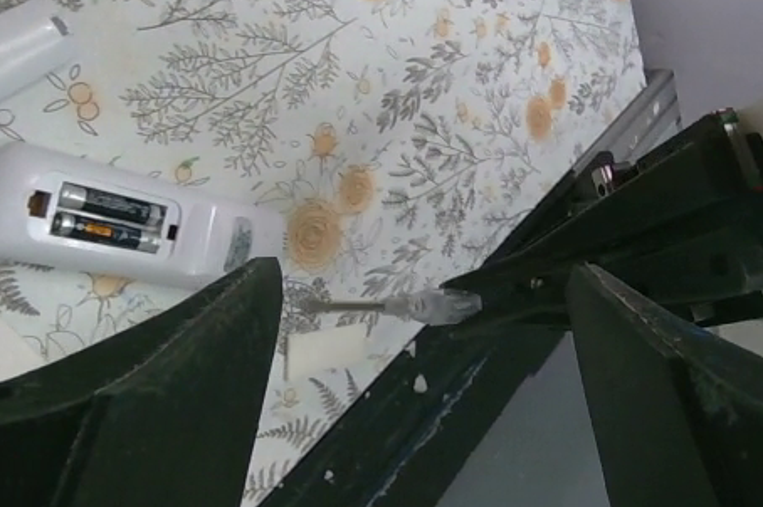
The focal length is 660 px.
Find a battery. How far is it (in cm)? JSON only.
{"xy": [110, 205], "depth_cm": 27.0}
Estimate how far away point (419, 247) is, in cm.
45.1
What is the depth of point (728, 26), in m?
0.716
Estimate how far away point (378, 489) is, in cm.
42.6
